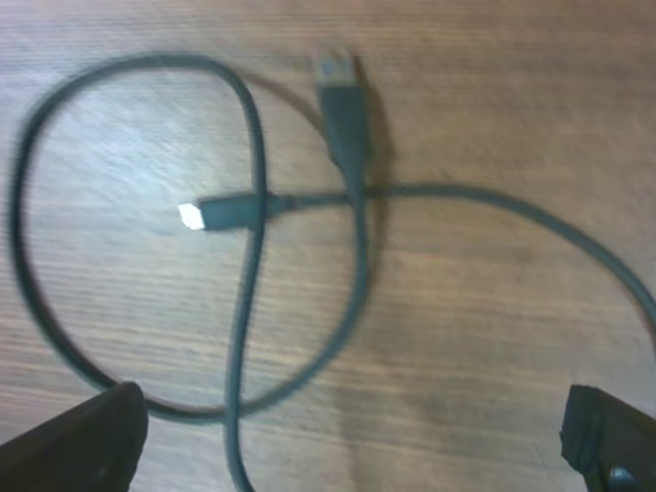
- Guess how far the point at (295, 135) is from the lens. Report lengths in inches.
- 6.2 inches, roughly.
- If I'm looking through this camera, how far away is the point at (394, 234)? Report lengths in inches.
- 6.0 inches.
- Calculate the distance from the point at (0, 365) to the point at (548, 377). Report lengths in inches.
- Close to 8.6 inches.
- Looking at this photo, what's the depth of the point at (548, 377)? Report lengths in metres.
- It's about 0.146 metres away.
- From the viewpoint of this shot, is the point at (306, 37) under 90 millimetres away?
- no
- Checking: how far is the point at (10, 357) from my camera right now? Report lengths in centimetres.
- Depth: 19.4 centimetres.
